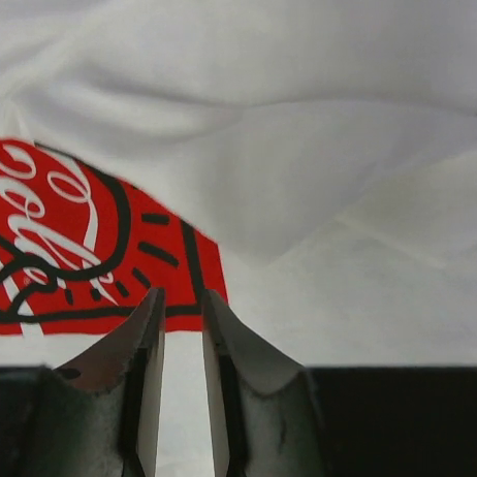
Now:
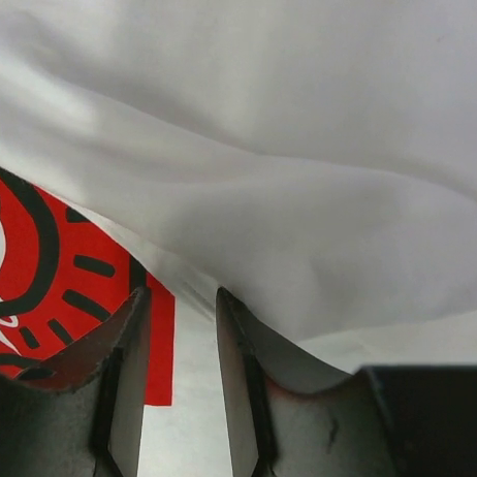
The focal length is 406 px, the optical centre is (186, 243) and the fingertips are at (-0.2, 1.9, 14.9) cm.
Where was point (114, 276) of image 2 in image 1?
[169, 223]
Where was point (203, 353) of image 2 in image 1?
[248, 275]
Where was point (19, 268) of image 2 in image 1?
[107, 234]
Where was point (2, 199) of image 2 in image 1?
[91, 185]
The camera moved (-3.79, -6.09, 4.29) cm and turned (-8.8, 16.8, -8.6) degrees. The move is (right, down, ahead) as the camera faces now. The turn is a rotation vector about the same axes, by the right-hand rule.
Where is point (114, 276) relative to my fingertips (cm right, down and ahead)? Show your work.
Match in image 1: (169, 223)
Lens distortion: small
With the camera's turn undone = (169, 223) rotated by (8.8, -16.8, 8.6) degrees = (52, 144)
Disparity in y = 144 − 276 = -132 px
Pixels from centre = 144 − 243 = -99 px
Depth = (focal length × move down − pixels from centre × move ahead) / disparity = (406 × (-6.09) − (-99) × 4.29) / (-132) = (-2472.54 − (-424.71)) / (-132) = -2047.83 / (-132) = 15.5 cm
Right of the camera = (x − centre x) × depth / focal length = (114 − 186) × 15.5 / 406 = -2.7 cm
Down from the camera = (y − centre y) × depth / focal length = (276 − 243) × 15.5 / 406 = 1.3 cm
Offset = (right, down, depth) − fingertips = (-2.7, 1.3, 15.5) − (-0.2, 1.9, 14.9) = (-2.5, -0.6, 0.6) cm
If I closed now, would that point be between the fingertips? maybe
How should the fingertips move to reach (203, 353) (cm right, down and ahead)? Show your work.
Match in image 1: (248, 275)
Lens distortion: small
With the camera's turn undone = (248, 275) rotated by (8.8, -16.8, 8.6) degrees = (128, 212)
Disparity in y = 212 − 353 = -141 px
Pixels from centre = 212 − 243 = -31 px
Depth = (focal length × move down − pixels from centre × move ahead) / disparity = (406 × (-6.09) − (-31) × 4.29) / (-141) = (-2472.54 − (-132.99)) / (-141) = -2339.55 / (-141) = 16.6 cm
Right of the camera = (x − centre x) × depth / focal length = (203 − 186) × 16.6 / 406 = 0.7 cm
Down from the camera = (y − centre y) × depth / focal length = (353 − 243) × 16.6 / 406 = 4.5 cm
Offset = (right, down, depth) − fingertips = (0.7, 4.5, 16.6) − (-0.2, 1.9, 14.9) = (0.9, 2.6, 1.7) cm
If I closed now, would that point be between the fingertips? no
